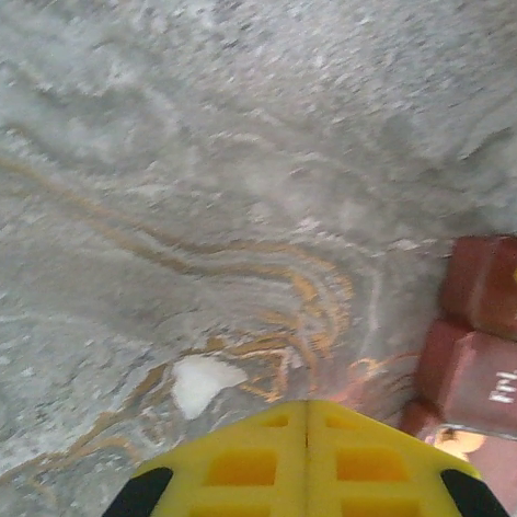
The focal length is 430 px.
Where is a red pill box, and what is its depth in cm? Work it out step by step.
Location: (490, 383)
Edges: (474, 428), (500, 339)
Span in the image = √((500 - 474)² + (428 - 339)²) = 93 px
Actual span ≈ 2.9 cm
Distance from the camera = focal length × actual span / span in the image = 430 × 2.9 / 93 = 13.4 cm
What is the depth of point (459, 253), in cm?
14.0
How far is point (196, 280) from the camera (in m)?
0.126
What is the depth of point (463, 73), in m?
0.139
